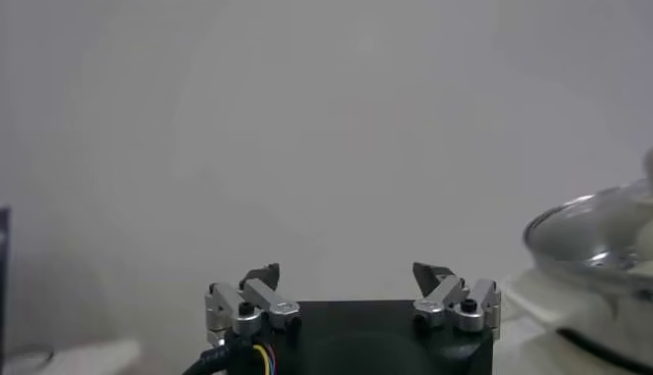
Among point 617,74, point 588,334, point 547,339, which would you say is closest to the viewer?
point 588,334

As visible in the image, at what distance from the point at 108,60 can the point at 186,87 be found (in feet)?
0.47

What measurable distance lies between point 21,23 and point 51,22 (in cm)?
4.9

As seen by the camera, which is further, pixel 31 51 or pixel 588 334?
pixel 31 51

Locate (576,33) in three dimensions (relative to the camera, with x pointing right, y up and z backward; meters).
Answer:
(0.421, 0.268, -0.564)

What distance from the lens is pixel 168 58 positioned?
57.8cm

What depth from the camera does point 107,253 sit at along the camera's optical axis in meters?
0.61

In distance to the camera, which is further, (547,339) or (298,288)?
(298,288)

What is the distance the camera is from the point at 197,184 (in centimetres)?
59.9

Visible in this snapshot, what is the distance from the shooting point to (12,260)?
611mm

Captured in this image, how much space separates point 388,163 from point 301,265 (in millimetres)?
240

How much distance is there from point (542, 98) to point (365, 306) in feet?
1.89

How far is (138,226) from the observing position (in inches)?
23.90

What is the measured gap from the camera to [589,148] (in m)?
0.58

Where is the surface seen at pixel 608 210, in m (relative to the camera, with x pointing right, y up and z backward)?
(0.331, -0.023, -0.394)

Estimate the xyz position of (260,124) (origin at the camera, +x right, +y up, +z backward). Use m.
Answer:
(-0.121, 0.115, -0.588)

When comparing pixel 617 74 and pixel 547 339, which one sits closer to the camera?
pixel 547 339

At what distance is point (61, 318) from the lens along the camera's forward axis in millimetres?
622

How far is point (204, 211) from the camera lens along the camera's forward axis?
23.74 inches

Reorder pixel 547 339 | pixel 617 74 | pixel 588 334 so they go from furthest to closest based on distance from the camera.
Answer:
pixel 617 74, pixel 547 339, pixel 588 334

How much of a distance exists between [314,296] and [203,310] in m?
0.21

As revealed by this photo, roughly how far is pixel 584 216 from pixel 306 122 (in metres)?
0.42

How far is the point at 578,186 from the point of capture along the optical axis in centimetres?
58.3
